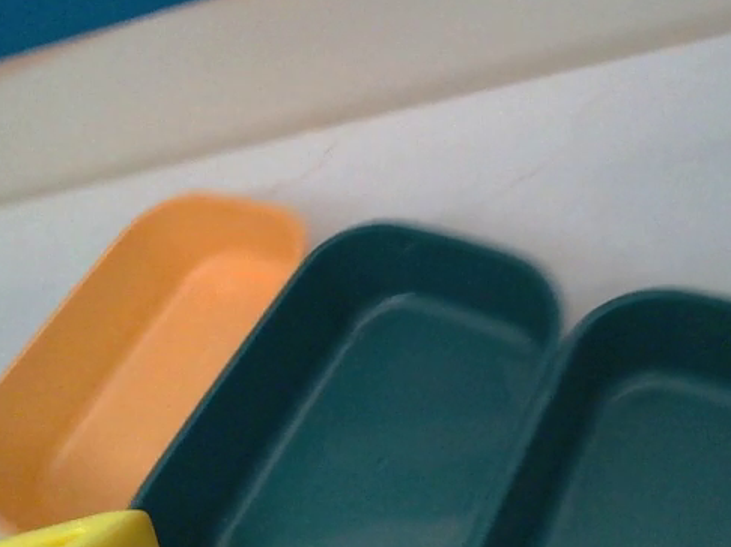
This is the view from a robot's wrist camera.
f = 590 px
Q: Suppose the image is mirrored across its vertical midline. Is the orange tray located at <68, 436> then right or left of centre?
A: Right
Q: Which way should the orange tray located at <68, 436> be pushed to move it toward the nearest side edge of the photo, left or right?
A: Left
